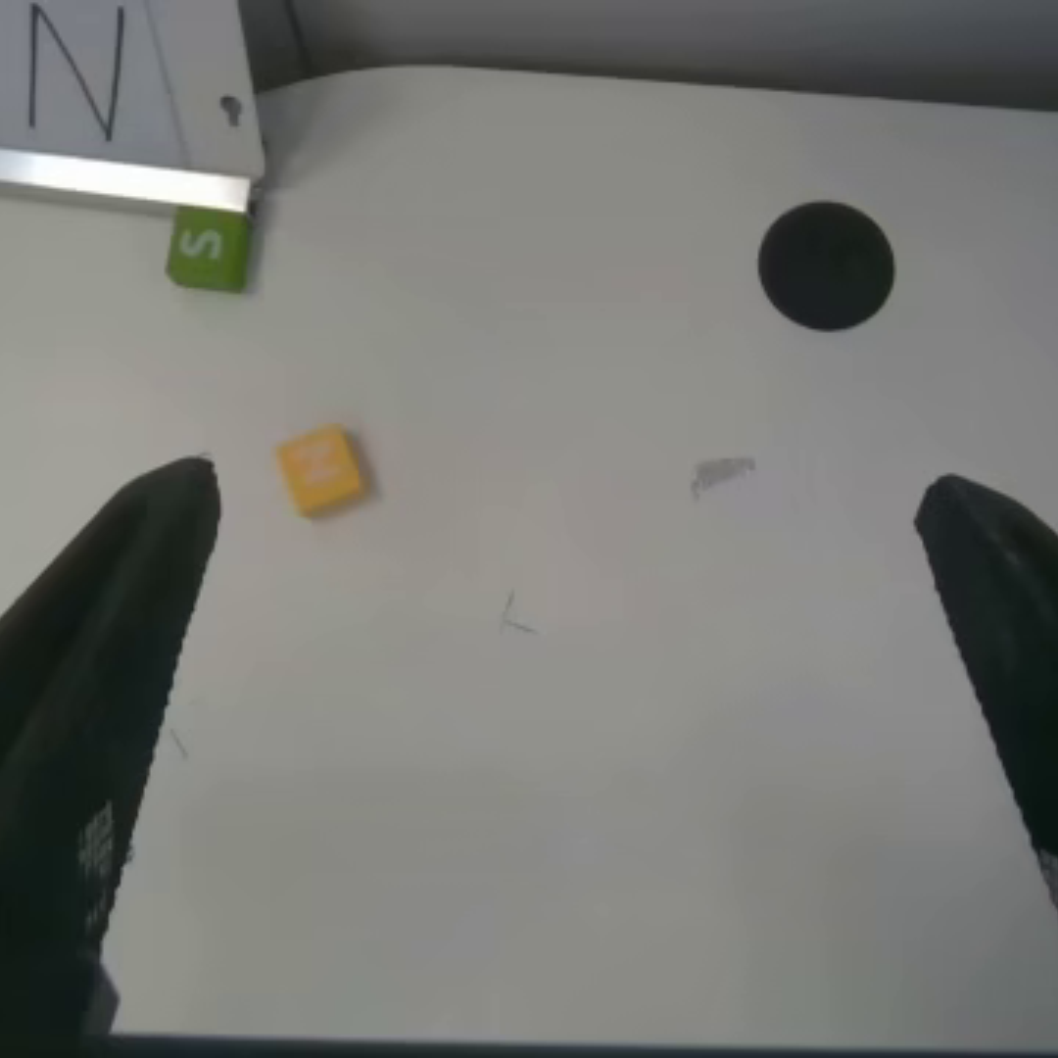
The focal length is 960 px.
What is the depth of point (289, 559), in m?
0.402
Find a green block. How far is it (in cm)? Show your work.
Position in the image: (210, 260)
Edges: (173, 245), (248, 254)
Span in pixels = √((248 − 173)² + (254 − 245)²) = 76 px
Physical span ≈ 3.2 cm
Distance = focal length × physical span ÷ span in pixels = 960 × 3.2 ÷ 76 = 40.4 cm
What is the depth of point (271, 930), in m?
0.382
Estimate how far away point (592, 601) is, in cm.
39.8
